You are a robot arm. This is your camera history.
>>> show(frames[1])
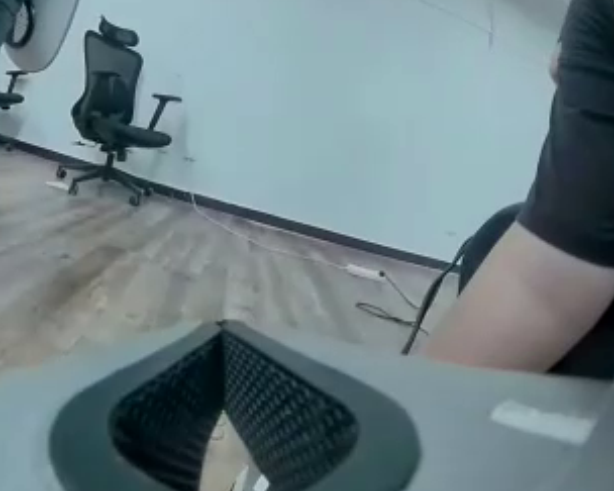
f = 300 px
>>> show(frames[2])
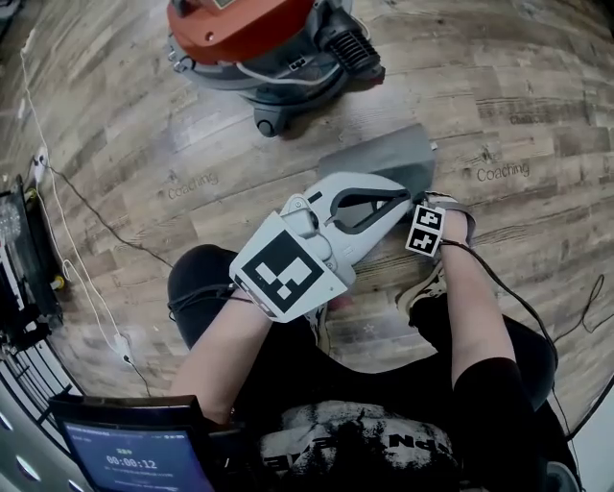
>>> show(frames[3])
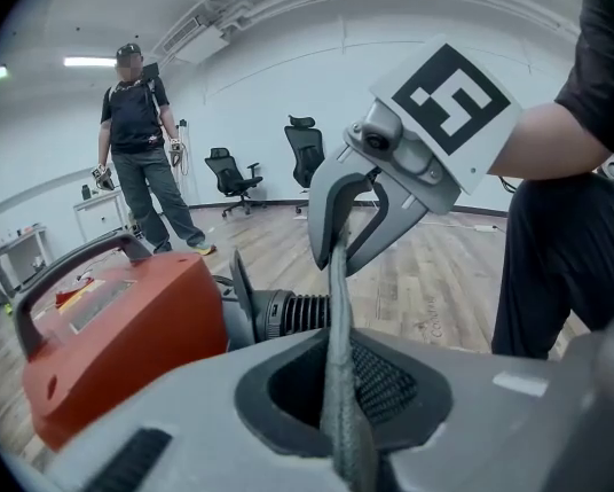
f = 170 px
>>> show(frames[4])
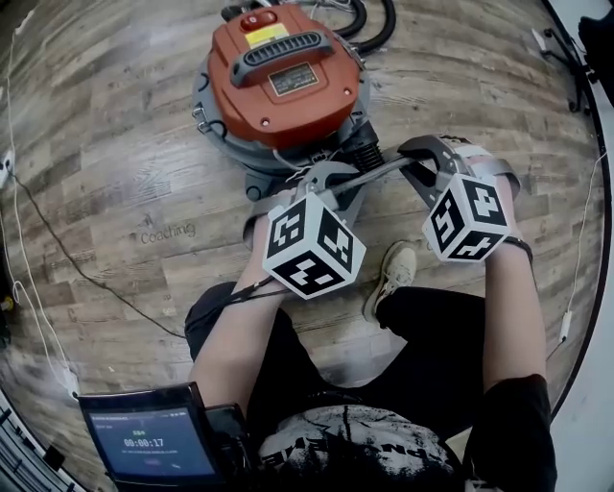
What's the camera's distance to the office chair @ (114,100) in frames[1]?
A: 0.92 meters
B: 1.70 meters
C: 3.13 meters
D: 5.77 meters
B
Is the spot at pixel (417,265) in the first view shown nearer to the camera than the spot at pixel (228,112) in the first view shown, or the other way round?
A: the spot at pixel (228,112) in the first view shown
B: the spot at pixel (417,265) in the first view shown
A
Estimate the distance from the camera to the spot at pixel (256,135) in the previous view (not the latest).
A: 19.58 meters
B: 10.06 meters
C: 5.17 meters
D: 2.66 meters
D
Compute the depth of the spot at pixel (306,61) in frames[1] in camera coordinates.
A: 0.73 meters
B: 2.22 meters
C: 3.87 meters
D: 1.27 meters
B
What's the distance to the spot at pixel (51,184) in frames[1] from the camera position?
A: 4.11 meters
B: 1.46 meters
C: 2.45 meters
B
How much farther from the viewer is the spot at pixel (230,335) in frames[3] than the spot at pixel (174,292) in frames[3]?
0.03 meters
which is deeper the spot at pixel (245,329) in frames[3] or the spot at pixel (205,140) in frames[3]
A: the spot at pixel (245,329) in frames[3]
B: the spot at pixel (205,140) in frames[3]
B
